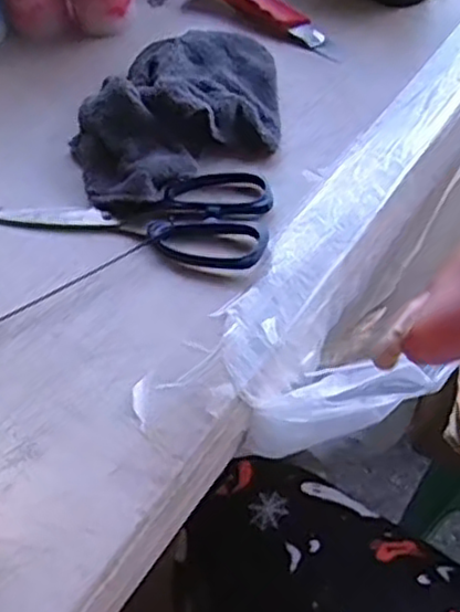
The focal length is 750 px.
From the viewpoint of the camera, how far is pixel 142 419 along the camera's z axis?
40.7 cm

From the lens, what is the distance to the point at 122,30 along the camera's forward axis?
2.091ft

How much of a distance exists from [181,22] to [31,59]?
134 mm

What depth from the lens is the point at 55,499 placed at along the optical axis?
384 millimetres

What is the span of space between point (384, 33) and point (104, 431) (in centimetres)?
41.4

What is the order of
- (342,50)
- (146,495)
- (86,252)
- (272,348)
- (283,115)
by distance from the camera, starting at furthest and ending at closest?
(342,50)
(283,115)
(86,252)
(272,348)
(146,495)

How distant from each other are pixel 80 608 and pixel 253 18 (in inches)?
18.70

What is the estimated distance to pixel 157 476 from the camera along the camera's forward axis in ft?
1.281

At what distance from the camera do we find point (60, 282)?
1.526 ft

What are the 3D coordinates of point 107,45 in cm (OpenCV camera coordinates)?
(-10.4, -22.2, 63.0)

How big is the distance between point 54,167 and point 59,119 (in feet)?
0.194

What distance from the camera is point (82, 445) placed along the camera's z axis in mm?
402

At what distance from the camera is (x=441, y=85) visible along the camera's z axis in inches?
22.25

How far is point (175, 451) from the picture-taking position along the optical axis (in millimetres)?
399

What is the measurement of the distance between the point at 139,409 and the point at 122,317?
0.210 feet

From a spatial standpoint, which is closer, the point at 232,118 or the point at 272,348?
the point at 272,348

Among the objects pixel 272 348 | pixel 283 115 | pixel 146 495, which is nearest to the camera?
pixel 146 495

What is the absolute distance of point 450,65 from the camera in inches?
22.69

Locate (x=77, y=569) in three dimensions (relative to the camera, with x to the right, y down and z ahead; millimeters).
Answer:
(-71, 123, 368)

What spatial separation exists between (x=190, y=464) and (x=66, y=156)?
255 mm

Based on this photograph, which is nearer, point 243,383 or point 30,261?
point 243,383

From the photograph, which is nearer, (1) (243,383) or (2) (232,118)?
(1) (243,383)

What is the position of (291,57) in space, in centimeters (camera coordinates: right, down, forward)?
(4.9, -19.8, 58.8)
